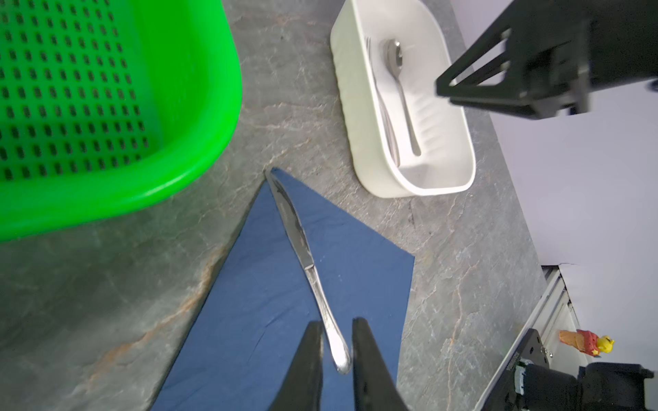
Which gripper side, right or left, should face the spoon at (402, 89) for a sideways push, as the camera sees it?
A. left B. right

B

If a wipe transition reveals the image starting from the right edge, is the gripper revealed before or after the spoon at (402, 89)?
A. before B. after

B

